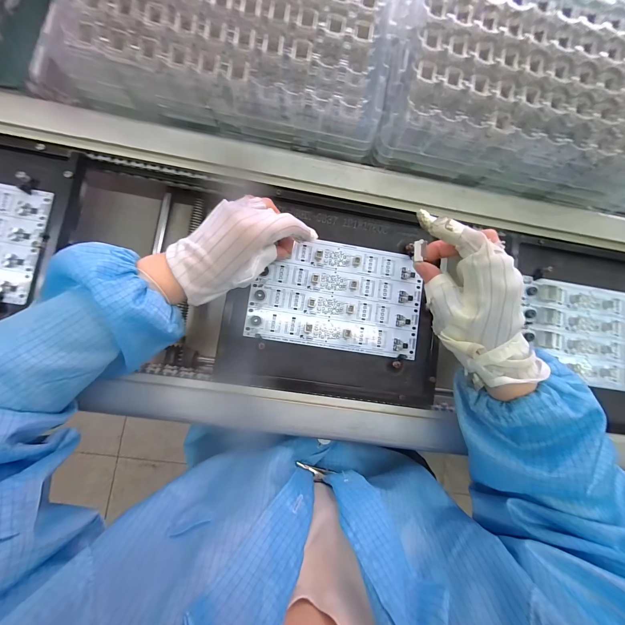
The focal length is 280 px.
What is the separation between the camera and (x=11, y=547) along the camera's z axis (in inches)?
6.32

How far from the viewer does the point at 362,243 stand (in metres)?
0.358

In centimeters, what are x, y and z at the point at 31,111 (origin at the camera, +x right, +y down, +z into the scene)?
(-32.6, -23.3, 32.1)

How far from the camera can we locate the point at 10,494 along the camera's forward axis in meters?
0.176

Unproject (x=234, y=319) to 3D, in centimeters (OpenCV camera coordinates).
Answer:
(-9.1, 0.9, 32.1)

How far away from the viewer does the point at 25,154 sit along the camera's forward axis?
0.311 m

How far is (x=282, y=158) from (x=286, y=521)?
38.0 cm

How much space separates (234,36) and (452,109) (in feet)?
0.802

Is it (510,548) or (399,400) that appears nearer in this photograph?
(510,548)

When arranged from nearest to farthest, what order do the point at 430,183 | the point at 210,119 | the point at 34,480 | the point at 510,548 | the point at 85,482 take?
1. the point at 34,480
2. the point at 510,548
3. the point at 210,119
4. the point at 430,183
5. the point at 85,482

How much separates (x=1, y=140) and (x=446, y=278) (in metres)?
0.504

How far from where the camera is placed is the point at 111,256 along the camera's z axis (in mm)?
231

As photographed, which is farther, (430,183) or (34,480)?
(430,183)

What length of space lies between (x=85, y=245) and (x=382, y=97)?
32.3cm

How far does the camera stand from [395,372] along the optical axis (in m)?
0.339

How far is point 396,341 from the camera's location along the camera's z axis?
342mm

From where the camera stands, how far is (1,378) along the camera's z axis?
0.654ft

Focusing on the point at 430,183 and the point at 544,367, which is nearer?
the point at 544,367

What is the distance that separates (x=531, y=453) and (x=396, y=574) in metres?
0.159

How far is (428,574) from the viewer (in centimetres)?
21.7

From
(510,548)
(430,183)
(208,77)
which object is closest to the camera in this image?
(510,548)

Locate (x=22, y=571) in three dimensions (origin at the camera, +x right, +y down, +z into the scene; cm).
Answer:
(-16.9, 15.1, 16.1)

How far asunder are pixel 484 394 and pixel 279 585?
9.07 inches
